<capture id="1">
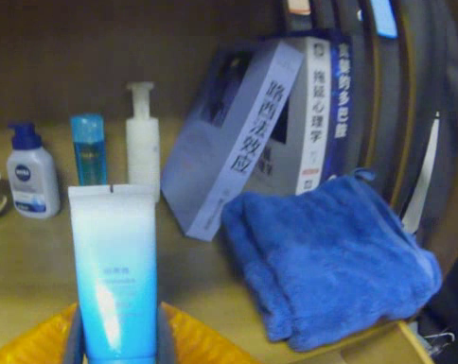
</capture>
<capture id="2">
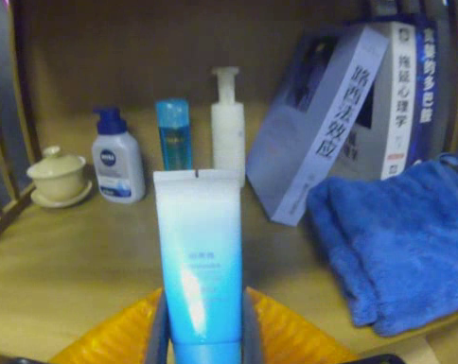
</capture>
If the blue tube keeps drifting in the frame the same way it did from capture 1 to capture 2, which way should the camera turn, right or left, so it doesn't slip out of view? Right
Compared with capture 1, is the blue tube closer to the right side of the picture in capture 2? Yes
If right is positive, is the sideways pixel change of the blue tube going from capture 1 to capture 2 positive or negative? Positive
